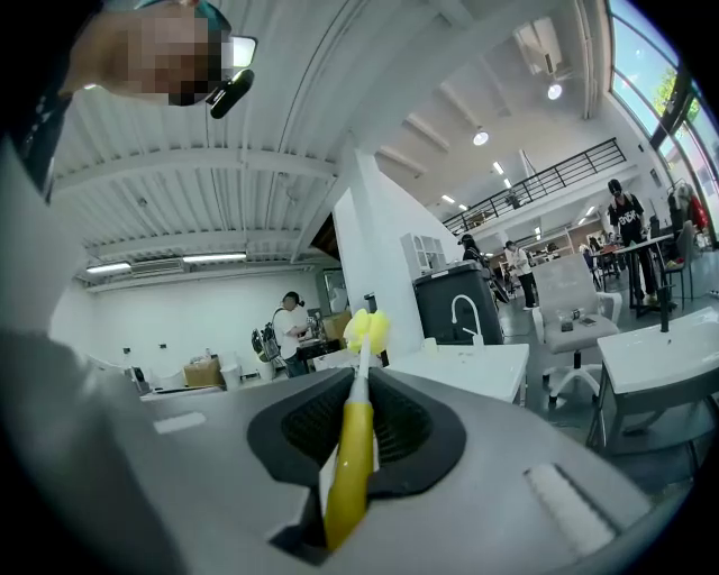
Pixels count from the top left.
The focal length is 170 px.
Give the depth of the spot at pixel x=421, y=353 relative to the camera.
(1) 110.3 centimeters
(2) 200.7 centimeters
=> 1
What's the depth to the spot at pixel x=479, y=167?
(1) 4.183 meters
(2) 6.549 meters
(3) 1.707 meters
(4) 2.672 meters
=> 1
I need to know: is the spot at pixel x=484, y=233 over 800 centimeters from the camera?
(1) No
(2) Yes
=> 1
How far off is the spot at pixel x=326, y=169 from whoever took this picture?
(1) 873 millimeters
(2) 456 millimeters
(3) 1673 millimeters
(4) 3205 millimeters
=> 3
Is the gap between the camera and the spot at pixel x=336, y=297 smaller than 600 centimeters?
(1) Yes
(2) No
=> 1
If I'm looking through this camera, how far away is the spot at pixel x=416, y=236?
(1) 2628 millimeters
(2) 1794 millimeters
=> 1
